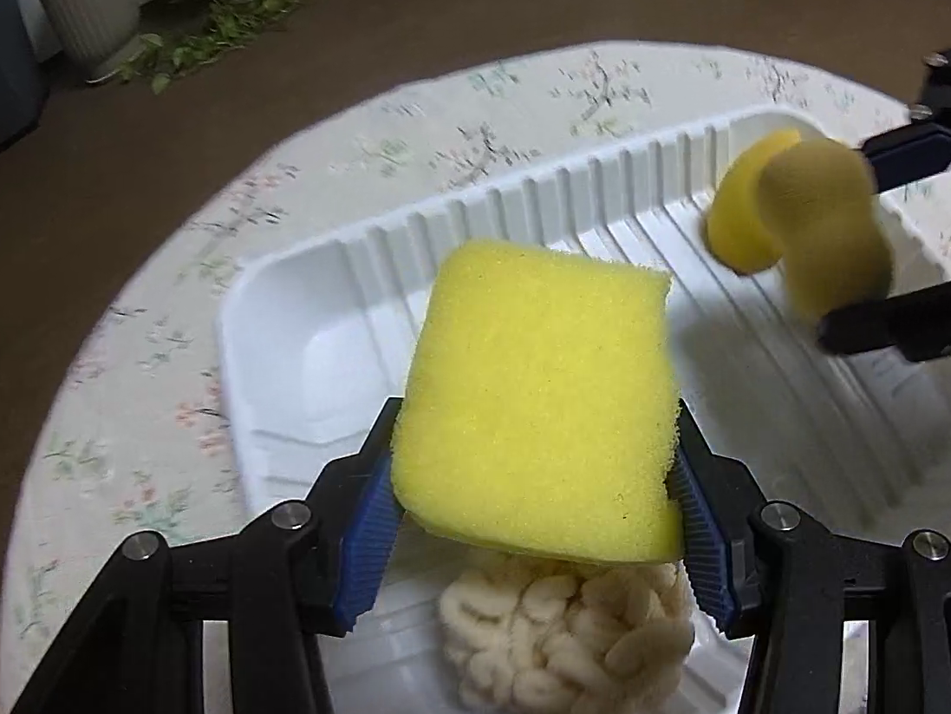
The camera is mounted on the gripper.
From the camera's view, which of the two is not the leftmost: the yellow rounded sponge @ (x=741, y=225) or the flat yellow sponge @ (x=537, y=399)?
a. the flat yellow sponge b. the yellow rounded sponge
b
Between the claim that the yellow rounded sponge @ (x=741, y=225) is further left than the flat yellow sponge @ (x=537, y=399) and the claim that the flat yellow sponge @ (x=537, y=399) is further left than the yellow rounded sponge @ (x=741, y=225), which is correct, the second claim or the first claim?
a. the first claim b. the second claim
b
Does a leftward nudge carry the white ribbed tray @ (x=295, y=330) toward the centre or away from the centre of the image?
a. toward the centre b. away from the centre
b
